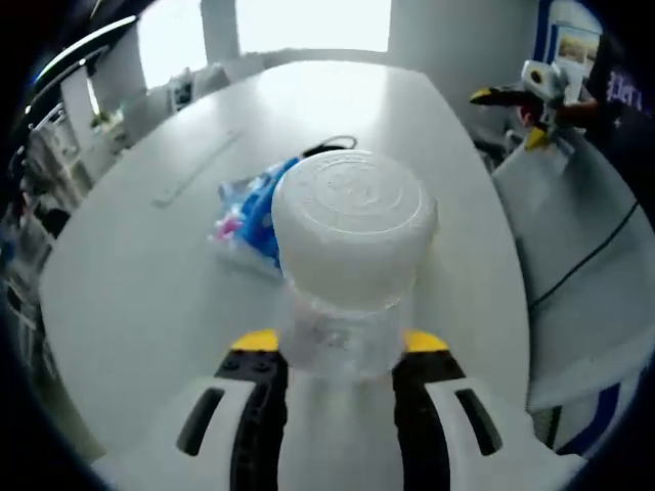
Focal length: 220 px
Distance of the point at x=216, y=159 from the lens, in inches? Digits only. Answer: 14.6
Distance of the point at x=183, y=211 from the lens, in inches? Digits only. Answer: 11.1
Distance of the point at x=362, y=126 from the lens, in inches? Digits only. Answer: 17.8
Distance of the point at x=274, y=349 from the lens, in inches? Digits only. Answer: 3.5
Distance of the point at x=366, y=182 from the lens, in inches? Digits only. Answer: 2.7
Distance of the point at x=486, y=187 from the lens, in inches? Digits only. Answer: 13.0
